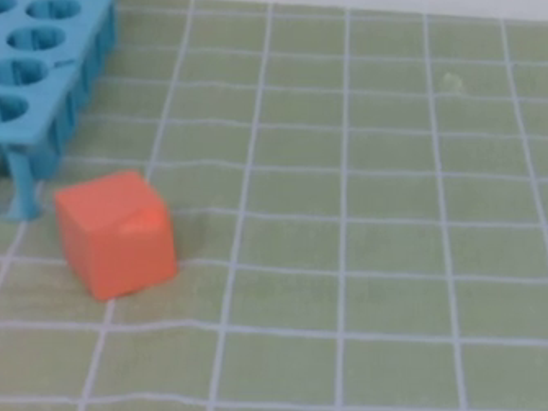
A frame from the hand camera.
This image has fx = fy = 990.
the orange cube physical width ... 0.046 m.
